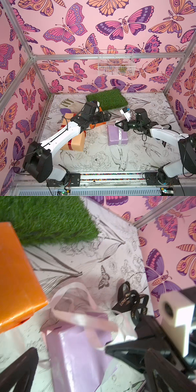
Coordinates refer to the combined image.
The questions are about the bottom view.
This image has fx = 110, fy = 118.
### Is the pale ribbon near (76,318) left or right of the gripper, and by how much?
My estimate is 3.0 centimetres to the left.

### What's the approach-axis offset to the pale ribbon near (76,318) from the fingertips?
I'd say 10.1 centimetres.

